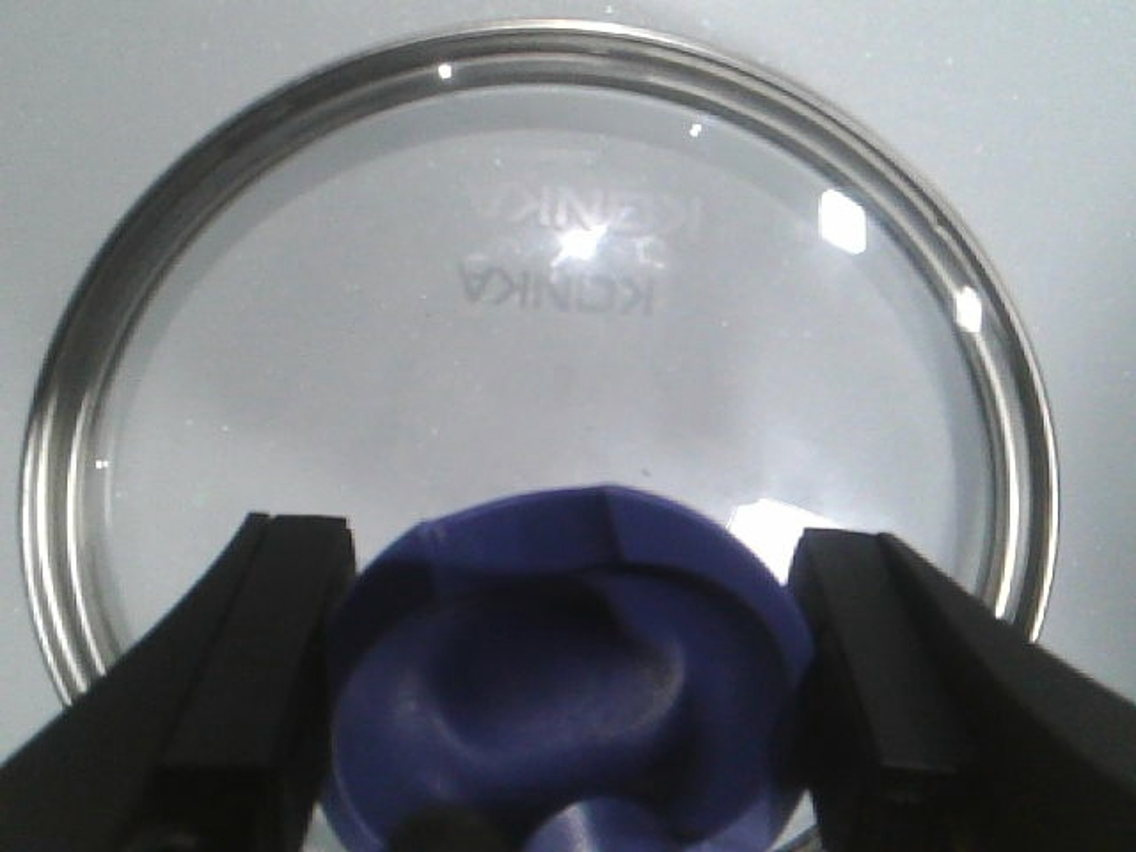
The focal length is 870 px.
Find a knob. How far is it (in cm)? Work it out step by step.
Pixel: (570, 664)
Edges: (331, 669), (808, 669)
Size in pixels = 808 − 331 = 477 px
True size ≈ 5.1 cm
Depth = focal length × true size ÷ size in pixels = 870 × 5.1 ÷ 477 = 9.3 cm
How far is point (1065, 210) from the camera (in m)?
0.151
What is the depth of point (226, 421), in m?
0.153
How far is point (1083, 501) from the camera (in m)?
0.163
